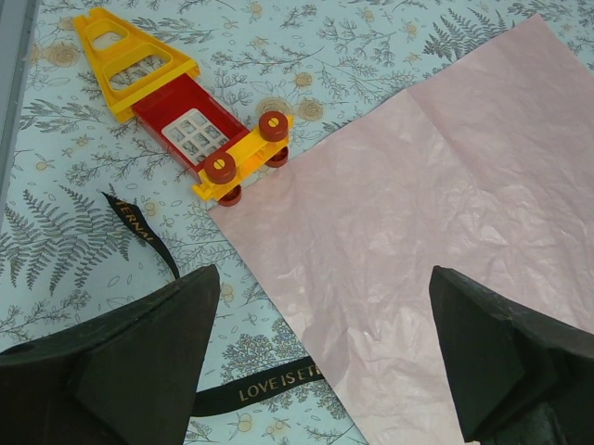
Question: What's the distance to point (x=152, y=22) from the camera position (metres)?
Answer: 0.452

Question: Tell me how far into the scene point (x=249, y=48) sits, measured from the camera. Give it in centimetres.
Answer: 45.9

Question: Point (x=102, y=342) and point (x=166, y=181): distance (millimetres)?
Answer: 342

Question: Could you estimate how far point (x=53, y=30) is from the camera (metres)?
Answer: 0.435

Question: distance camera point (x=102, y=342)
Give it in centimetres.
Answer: 8.0

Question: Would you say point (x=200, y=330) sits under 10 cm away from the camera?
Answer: No

